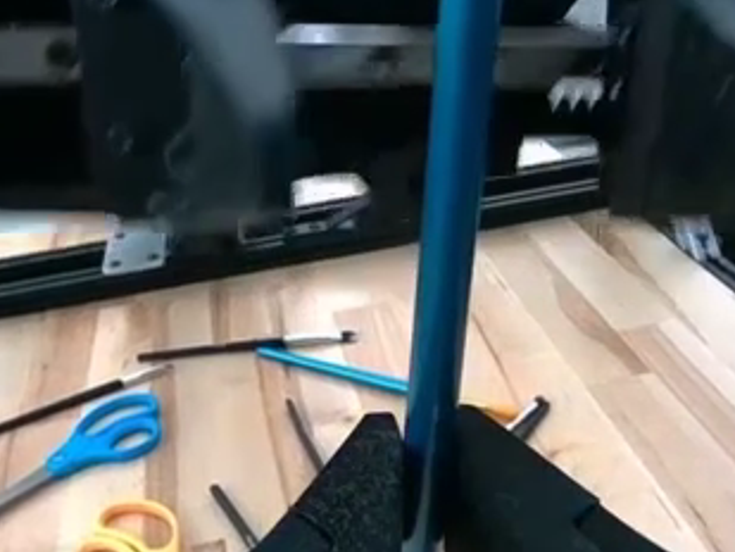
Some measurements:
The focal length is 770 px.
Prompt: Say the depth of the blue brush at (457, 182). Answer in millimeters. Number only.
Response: 86

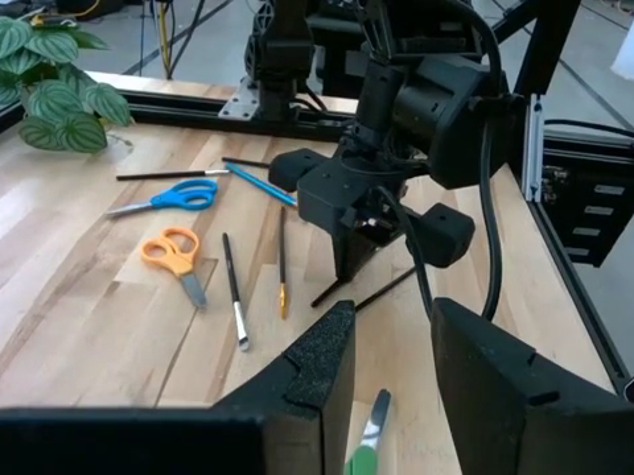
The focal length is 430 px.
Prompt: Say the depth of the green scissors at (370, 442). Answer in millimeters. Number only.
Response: 294

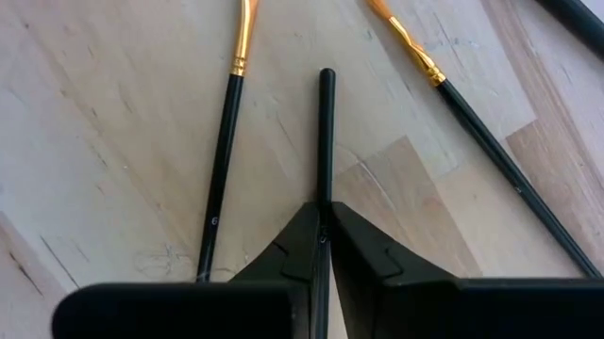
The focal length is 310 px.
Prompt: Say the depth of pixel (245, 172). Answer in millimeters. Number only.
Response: 105

